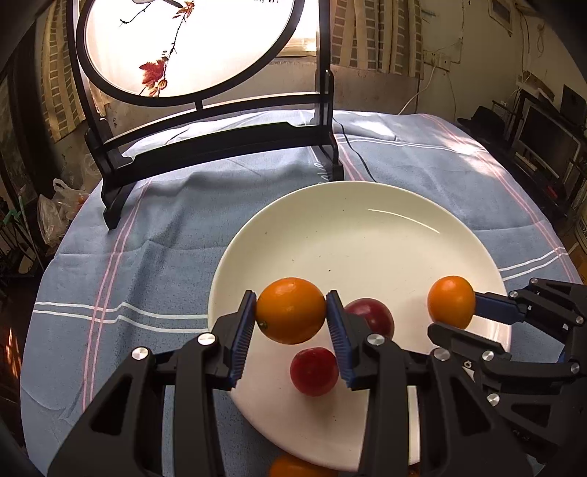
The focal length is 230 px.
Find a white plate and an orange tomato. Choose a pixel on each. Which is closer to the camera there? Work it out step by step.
White plate: pixel (382, 242), depth ≈ 21.1 cm
Orange tomato: pixel (290, 313), depth ≈ 10.4 cm
Depths: 10.4 < 21.1
Answer: orange tomato
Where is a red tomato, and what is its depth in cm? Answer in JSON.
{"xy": [312, 370], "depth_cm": 11.6}
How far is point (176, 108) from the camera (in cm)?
78.5
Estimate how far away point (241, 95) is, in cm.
79.9
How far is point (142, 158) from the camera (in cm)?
27.3
